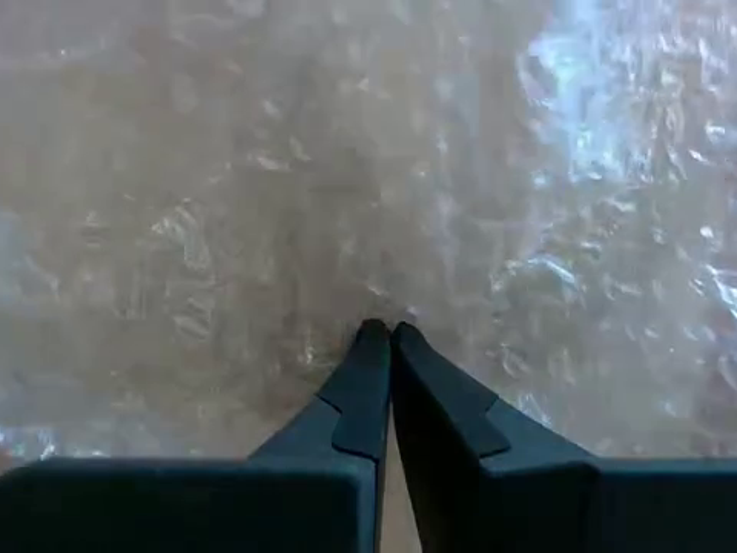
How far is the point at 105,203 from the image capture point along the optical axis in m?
0.07

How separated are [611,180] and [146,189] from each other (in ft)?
0.21

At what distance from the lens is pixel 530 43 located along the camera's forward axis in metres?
0.07

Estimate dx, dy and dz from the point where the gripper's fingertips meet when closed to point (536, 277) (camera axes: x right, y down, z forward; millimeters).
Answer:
(16, -19, -37)

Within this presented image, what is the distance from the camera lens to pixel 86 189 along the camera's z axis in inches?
2.59

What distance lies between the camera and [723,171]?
0.07 m

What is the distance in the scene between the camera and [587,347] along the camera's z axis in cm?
7.6

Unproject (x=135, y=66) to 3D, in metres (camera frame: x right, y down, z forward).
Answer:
(-0.030, -0.027, 0.063)

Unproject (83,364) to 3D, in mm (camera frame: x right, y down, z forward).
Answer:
(-42, 13, 71)

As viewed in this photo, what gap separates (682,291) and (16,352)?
0.10 meters

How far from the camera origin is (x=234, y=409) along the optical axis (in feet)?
0.24

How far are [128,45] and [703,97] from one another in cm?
7.7

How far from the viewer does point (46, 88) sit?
0.06 metres

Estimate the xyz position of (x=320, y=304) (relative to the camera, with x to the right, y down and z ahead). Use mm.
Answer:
(-7, 4, 72)

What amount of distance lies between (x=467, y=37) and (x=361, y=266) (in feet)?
0.11

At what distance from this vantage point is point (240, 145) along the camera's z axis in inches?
2.59

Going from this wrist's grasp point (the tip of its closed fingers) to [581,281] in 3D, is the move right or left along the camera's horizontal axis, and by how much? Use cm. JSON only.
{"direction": "right", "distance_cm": 2.3}

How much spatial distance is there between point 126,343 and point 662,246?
0.08 m

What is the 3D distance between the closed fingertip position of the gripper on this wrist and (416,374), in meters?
0.05

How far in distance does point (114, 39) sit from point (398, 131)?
38 millimetres

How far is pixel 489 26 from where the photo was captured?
0.06m
